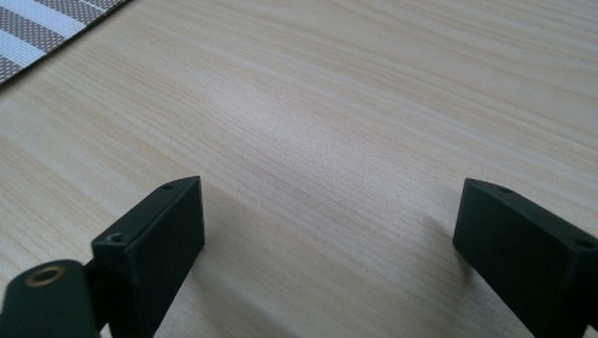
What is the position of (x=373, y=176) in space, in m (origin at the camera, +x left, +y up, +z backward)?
(-0.027, -0.003, -0.112)

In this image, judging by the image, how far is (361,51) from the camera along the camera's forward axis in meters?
0.144

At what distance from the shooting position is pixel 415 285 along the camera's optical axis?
94 millimetres

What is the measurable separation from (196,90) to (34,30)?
0.093m

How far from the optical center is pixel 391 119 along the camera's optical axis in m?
0.125

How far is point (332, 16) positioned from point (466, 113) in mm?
82

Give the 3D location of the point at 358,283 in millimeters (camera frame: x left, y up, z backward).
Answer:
(-19, -36, -95)

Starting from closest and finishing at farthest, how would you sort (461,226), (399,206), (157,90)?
(461,226)
(399,206)
(157,90)

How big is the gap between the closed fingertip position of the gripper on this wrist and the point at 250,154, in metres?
0.030

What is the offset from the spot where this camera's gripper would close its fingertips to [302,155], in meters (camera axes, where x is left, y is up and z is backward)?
(0.007, 0.012, -0.004)

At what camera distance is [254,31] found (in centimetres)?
15.1

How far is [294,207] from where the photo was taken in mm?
107

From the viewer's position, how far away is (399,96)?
0.130 meters

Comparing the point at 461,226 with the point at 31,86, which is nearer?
the point at 461,226

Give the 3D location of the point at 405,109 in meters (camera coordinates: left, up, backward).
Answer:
(-0.044, 0.025, -0.127)

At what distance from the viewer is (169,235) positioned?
0.066 meters

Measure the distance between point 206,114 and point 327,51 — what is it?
6.4 cm

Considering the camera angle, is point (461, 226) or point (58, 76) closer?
point (461, 226)

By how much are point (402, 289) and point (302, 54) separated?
10.8cm

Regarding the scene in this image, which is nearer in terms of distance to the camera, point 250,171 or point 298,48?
point 250,171

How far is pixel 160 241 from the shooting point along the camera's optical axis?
6.2 cm

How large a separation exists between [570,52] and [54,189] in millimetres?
227

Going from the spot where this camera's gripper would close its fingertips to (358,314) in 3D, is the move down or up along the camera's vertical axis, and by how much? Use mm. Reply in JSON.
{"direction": "down", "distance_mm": 37}

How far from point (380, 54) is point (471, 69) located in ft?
0.136

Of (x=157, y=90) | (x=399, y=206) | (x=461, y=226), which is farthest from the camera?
(x=157, y=90)

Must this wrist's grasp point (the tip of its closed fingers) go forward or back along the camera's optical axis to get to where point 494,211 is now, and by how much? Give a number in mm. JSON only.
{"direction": "back", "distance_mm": 40}

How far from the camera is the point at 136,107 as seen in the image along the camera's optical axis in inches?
5.04
